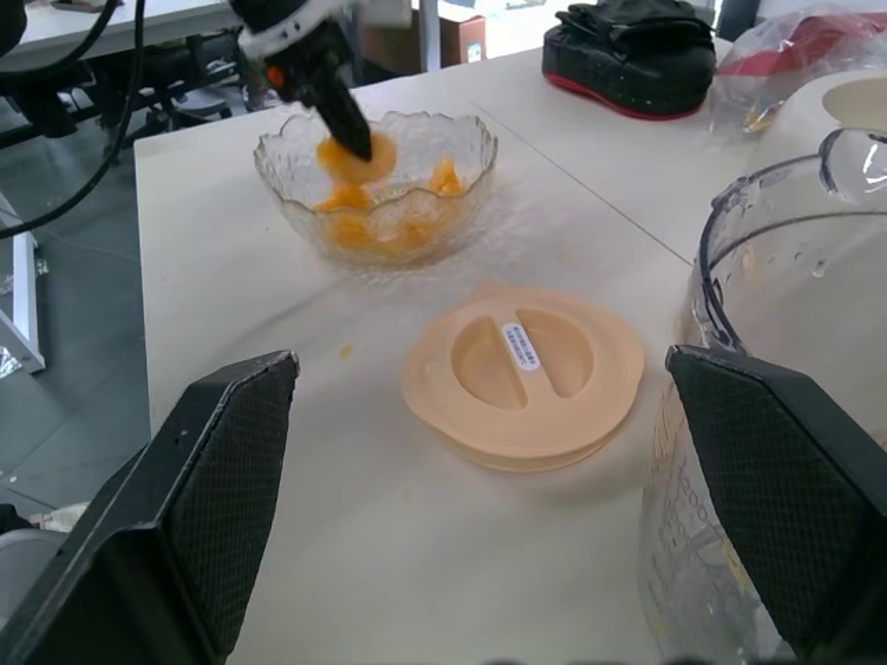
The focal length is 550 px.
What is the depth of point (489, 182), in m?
0.417
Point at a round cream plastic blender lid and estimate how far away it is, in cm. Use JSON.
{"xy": [524, 373], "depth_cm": 29.9}
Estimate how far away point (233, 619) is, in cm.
7.0
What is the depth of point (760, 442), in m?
0.074
